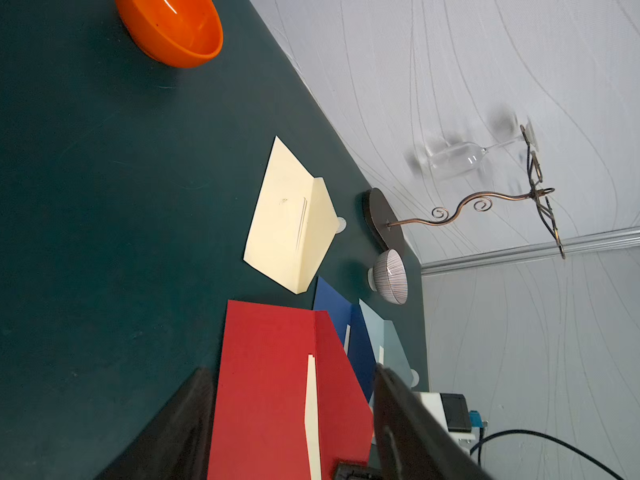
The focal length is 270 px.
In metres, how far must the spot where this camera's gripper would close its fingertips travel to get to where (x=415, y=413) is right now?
0.040

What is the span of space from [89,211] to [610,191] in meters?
0.985

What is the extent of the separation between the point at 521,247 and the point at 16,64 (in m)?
1.093

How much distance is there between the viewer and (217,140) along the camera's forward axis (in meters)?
0.336

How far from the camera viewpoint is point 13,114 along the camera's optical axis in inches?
6.95

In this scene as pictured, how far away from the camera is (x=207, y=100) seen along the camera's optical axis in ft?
1.105

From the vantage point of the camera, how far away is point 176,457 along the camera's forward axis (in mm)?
74

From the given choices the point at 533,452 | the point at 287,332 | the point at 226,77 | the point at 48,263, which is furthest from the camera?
the point at 533,452

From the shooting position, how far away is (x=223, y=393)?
0.865 feet

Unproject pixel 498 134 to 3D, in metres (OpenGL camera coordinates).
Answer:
(0.381, 0.216, -0.617)

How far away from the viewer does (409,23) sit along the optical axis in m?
0.484

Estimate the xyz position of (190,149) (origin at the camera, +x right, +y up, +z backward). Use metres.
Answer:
(-0.153, 0.099, -0.298)

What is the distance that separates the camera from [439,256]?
38.37 inches

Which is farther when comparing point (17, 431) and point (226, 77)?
point (226, 77)

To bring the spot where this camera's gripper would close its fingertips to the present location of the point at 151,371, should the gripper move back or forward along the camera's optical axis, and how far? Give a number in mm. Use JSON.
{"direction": "forward", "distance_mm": 126}

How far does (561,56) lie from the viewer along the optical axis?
498 mm

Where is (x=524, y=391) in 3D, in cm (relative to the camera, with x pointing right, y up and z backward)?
(49.1, -34.4, -71.7)

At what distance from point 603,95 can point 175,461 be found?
78.4 centimetres

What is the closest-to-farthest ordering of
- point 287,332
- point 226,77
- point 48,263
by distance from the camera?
point 48,263 → point 287,332 → point 226,77

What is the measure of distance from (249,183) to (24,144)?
0.741 ft

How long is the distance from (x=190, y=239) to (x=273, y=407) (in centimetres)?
19.8

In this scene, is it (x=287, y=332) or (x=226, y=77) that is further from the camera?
(x=226, y=77)

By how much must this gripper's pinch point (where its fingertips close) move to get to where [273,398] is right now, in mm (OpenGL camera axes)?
(-45, -120, -209)

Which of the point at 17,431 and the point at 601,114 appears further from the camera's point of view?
the point at 601,114

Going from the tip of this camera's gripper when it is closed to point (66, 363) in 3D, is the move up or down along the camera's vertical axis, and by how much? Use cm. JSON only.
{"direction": "down", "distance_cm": 3.6}

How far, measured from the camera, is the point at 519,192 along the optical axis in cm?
72.5

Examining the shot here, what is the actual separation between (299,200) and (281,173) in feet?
0.178
